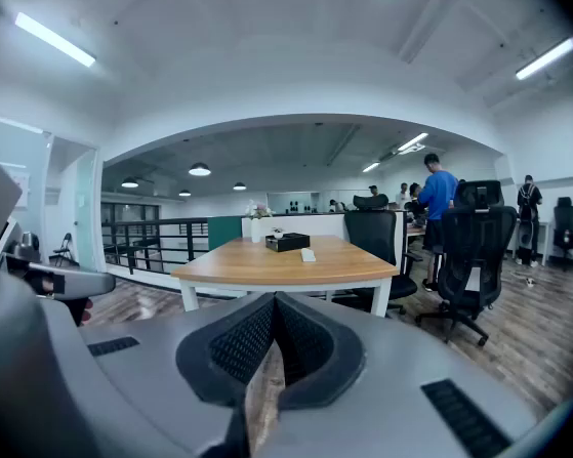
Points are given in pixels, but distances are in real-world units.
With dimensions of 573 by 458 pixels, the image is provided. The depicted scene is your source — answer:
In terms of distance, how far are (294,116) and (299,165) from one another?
4.48 metres

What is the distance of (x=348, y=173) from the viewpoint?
5.86m

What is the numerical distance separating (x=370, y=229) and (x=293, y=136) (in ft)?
13.07

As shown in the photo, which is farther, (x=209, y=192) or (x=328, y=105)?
(x=209, y=192)

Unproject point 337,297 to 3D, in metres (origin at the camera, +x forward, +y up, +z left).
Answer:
(1.553, -0.726, -0.542)

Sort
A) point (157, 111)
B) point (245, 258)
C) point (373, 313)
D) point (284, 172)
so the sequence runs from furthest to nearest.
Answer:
1. point (284, 172)
2. point (157, 111)
3. point (245, 258)
4. point (373, 313)

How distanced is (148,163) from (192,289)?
650.5 centimetres

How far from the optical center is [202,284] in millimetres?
605

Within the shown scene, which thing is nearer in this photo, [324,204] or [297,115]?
[297,115]

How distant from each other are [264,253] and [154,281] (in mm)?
2034

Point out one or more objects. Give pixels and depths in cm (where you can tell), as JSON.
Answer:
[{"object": "black box", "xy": [287, 244], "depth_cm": 98.7}, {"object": "wooden table", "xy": [274, 264], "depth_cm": 73.4}, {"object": "small pale oblong glasses case", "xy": [308, 253]}]

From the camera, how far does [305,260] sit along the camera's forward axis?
2.500 ft

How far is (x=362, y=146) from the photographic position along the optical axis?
4.53 metres

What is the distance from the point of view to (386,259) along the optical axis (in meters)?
1.35

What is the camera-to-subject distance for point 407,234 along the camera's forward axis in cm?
168.6

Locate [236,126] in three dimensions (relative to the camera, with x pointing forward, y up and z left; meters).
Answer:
(1.639, 1.278, 0.617)

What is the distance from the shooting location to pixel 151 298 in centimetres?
150.7

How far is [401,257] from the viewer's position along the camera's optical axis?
1604 millimetres
